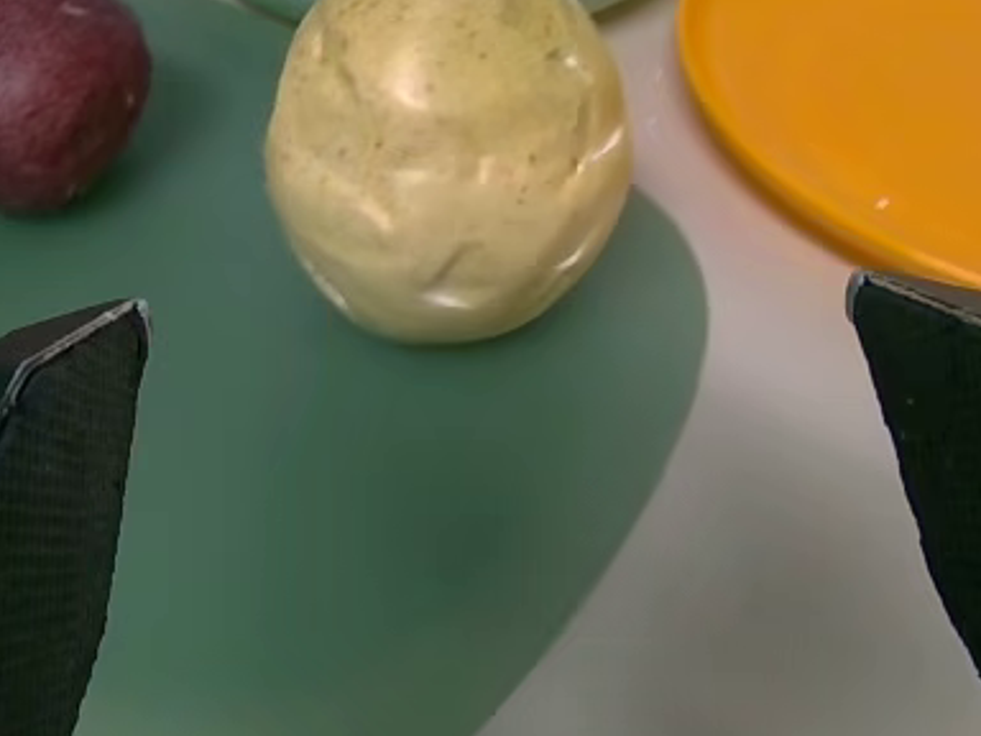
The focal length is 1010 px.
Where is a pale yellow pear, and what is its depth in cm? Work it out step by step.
Location: (450, 164)
Edge pixels: (287, 232), (585, 11)
Size in pixels = sqrt((585 - 287)^2 + (232 - 11)^2) = 371 px
True size: about 7.0 cm
Depth = focal length * true size / size in pixels = 1010 * 7.0 / 371 = 19.1 cm
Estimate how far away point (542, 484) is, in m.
0.197
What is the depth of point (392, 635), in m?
0.176
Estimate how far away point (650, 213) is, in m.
0.251
